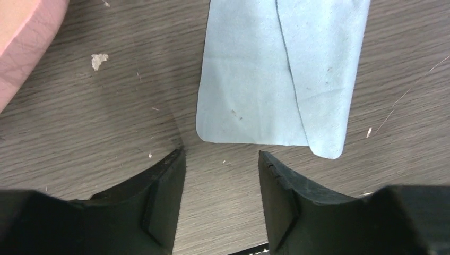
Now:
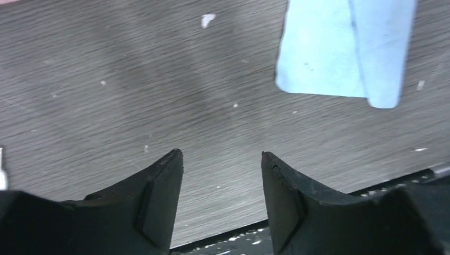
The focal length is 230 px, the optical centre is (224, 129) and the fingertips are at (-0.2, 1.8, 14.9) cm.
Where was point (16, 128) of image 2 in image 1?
out of view
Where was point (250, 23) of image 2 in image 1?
[158, 65]
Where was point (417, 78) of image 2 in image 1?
[366, 126]
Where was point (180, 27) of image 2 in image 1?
[61, 70]
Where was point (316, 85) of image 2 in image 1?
[247, 133]
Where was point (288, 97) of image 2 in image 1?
[214, 147]
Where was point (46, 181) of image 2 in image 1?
out of view
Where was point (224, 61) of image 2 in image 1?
[128, 108]
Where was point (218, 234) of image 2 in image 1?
out of view
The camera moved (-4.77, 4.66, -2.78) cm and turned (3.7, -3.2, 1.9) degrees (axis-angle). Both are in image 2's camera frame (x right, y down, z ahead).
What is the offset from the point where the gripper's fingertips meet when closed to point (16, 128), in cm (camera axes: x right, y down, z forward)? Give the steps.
Match in image 1: out of view, so can't triangulate
Depth ≈ 16.2 cm
Right of the camera ≈ -14.9 cm
Down from the camera ≈ -0.1 cm
From the fingertips = (right, down, depth) − fingertips = (-14.9, -0.1, 16.2) − (-0.2, 1.8, 14.9) = (-14.7, -1.9, 1.3) cm
Between the fingers? no
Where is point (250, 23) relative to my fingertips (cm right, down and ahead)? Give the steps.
Match in image 1: (158, 65)
Lens distortion: small
With the camera's turn undone = (158, 65) rotated by (-3.7, 3.2, -1.9) degrees = (171, 83)
Shift in x = 171 − 250 = -79 px
Pixels from centre = 171 − 224 = -53 px
Depth = (focal length × move right − pixels from centre × move ahead) ÷ shift = (230 × (-4.77) − (-53) × (-2.78)) ÷ (-79) = (-1097.1 − 147.34) ÷ (-79) = -1244.44 ÷ (-79) = 15.8 cm
Right of the camera = (x − centre x) × depth ÷ focal length = (250 − 224) × 15.8 ÷ 230 = 1.8 cm
Down from the camera = (y − centre y) × depth ÷ focal length = (23 − 129) × 15.8 ÷ 230 = -7.3 cm
From the fingertips = (right, down, depth) − fingertips = (1.8, -7.3, 15.8) − (-0.2, 1.8, 14.9) = (2.0, -9.1, 0.9) cm
Between the fingers? no
